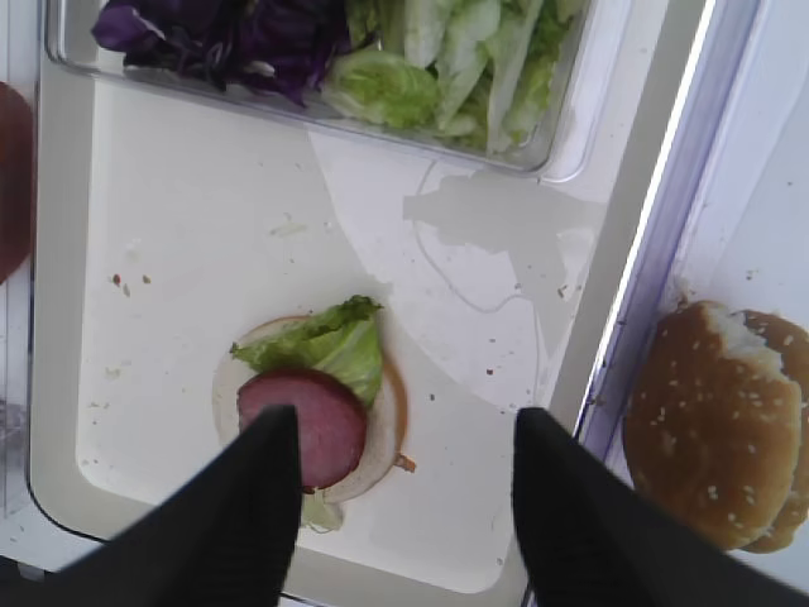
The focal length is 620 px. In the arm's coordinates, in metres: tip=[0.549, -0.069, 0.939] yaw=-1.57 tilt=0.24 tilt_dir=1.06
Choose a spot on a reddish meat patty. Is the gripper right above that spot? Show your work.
Reddish meat patty: pixel (333, 424)
Going straight down, the gripper lands at: (480, 266)
Error right in the picture ≈ -0.058 m
Error up in the picture ≈ -0.065 m
Picture right, in the arm's axes = (cos(yaw), sin(yaw)) = (cos(-1.57), sin(-1.57)) = (0.001, -1.000)
Picture up, in the arm's axes = (-sin(yaw), cos(yaw)) = (1.000, 0.001)
Move = error right × picture right + error up × picture up = -0.058 × (0.001, -1.000) + (-0.065) × (1.000, 0.001) = (-0.065, 0.058) m
Target = tip + move = (0.549, -0.069) + (-0.065, 0.058) = (0.484, -0.011) m
Length of the move = √((-0.065)² + 0.058²) = 0.087 m
Lined up (within 0.02 m)? 0.087 ≥ 0.02, so no
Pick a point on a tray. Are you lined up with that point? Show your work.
Tray: pixel (590, 44)
Going straight down, the gripper lands at: (480, 266)
Error right in the picture ≈ 0.039 m
Error up in the picture ≈ 0.090 m
Picture right, in the arm's axes = (cos(yaw), sin(yaw)) = (cos(-1.57), sin(-1.57)) = (0.001, -1.000)
Picture up, in the arm's axes = (-sin(yaw), cos(yaw)) = (1.000, 0.001)
Move = error right × picture right + error up × picture up = 0.039 × (0.001, -1.000) + 0.090 × (1.000, 0.001) = (0.090, -0.039) m
Target = tip + move = (0.549, -0.069) + (0.090, -0.039) = (0.639, -0.108) m
Length of the move = √(0.090² + (-0.039)²) = 0.098 m
Lined up (within 0.02 m)? 0.098 ≥ 0.02, so no
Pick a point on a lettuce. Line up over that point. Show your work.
Lettuce: pixel (335, 342)
Going straight down, the gripper lands at: (480, 266)
Error right in the picture ≈ -0.057 m
Error up in the picture ≈ -0.028 m
Picture right, in the arm's axes = (cos(yaw), sin(yaw)) = (cos(-1.57), sin(-1.57)) = (0.001, -1.000)
Picture up, in the arm's axes = (-sin(yaw), cos(yaw)) = (1.000, 0.001)
Move = error right × picture right + error up × picture up = -0.057 × (0.001, -1.000) + (-0.028) × (1.000, 0.001) = (-0.028, 0.057) m
Target = tip + move = (0.549, -0.069) + (-0.028, 0.057) = (0.521, -0.012) m
Length of the move = √((-0.028)² + 0.057²) = 0.064 m
Lined up before moving (within 0.02 m)? 0.064 ≥ 0.02, so no
